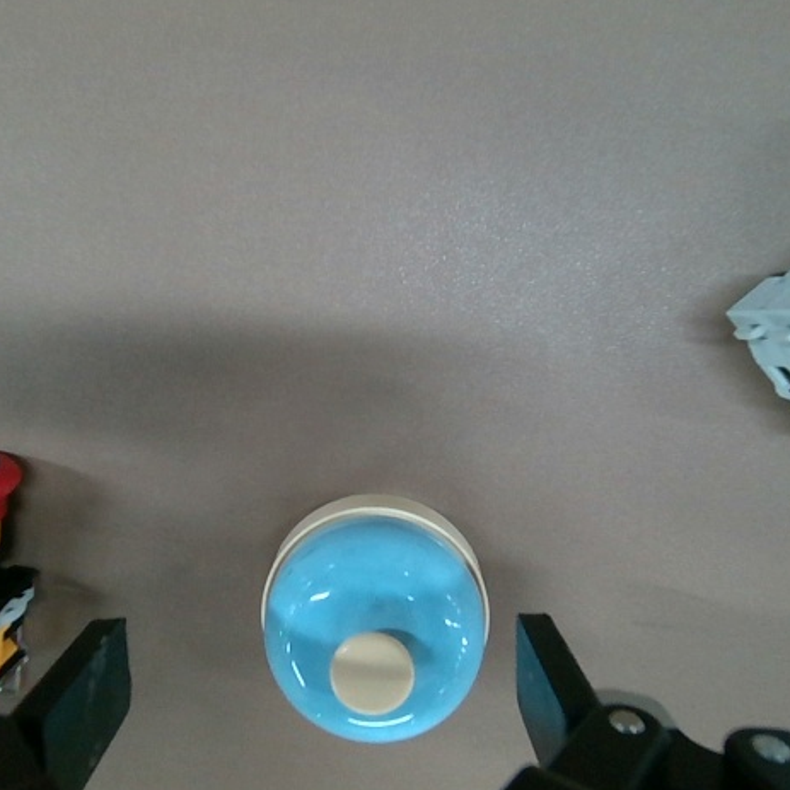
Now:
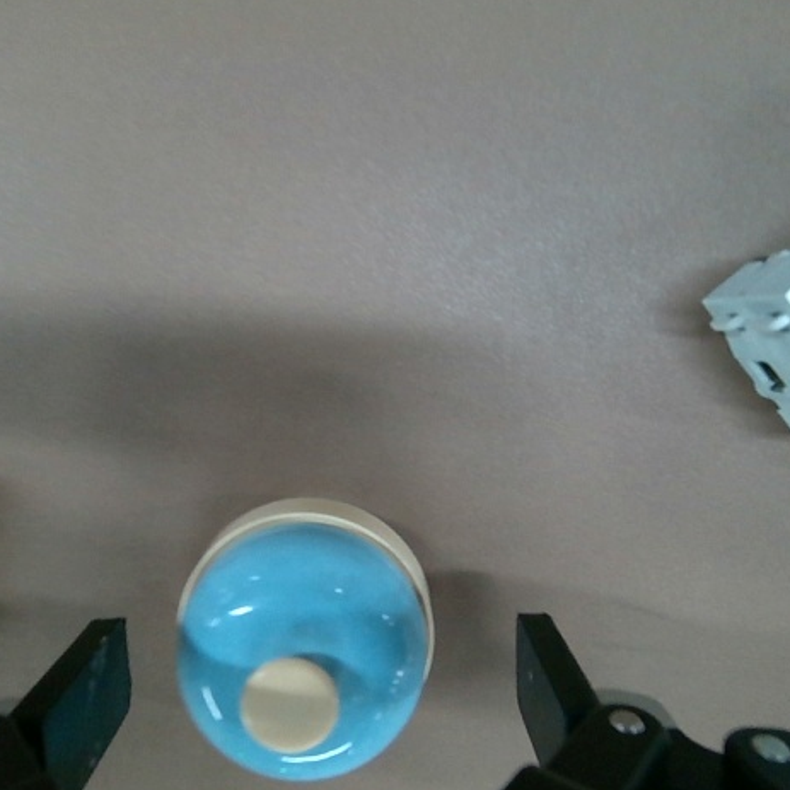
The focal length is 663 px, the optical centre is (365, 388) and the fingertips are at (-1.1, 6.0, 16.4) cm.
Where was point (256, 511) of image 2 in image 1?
[329, 506]
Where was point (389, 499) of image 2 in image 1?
[446, 494]
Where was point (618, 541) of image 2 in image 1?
[652, 529]
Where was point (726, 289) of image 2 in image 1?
[747, 302]
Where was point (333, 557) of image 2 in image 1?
[400, 545]
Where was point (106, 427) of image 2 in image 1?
[191, 433]
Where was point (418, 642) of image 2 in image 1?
[477, 620]
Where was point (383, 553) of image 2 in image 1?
[443, 542]
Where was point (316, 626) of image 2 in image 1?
[392, 605]
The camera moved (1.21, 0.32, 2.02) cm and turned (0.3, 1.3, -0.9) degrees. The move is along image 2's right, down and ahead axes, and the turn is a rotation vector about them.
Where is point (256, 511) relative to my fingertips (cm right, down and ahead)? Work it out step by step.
Match in image 1: (329, 506)
Lens distortion: small
Corrected for the turn = (329, 506) rotated by (-0.3, -1.3, 0.9) degrees = (312, 509)
Shift in x = 312 − 256 = 56 px
Pixels from centre = 312 − 365 = -53 px
Depth = (focal length × move right − pixels from centre × move ahead) ÷ shift = (663 × 1.21 − (-53) × 2.02) ÷ 56 = (802.23 − (-107.06)) ÷ 56 = 909.29 ÷ 56 = 16.2 cm
Right of the camera = (x − centre x) × depth ÷ focal length = (256 − 365) × 16.2 ÷ 663 = -2.7 cm
Down from the camera = (y − centre y) × depth ÷ focal length = (511 − 388) × 16.2 ÷ 663 = 3.0 cm
Offset = (right, down, depth) − fingertips = (-2.7, 3.0, 16.2) − (-1.1, 6.0, 16.4) = (-1.6, -3.0, -0.2) cm
If I closed now, would that point be between the fingertips? no
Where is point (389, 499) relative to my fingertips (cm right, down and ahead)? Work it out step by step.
Match in image 1: (446, 494)
Lens distortion: small
Corrected for the turn = (446, 494) rotated by (-0.3, -1.3, 0.9) degrees = (429, 498)
Shift in x = 429 − 389 = 40 px
Pixels from centre = 429 − 365 = 64 px
Depth = (focal length × move right − pixels from centre × move ahead) ÷ shift = (663 × 1.21 − 64 × 2.02) ÷ 40 = (802.23 − 129.28) ÷ 40 = 672.95 ÷ 40 = 16.8 cm
Right of the camera = (x − centre x) × depth ÷ focal length = (389 − 365) × 16.8 ÷ 663 = 0.6 cm
Down from the camera = (y − centre y) × depth ÷ focal length = (499 − 388) × 16.8 ÷ 663 = 2.8 cm
Offset = (right, down, depth) − fingertips = (0.6, 2.8, 16.8) − (-1.1, 6.0, 16.4) = (1.7, -3.2, 0.4) cm
If I closed now, would that point be between the fingertips? no
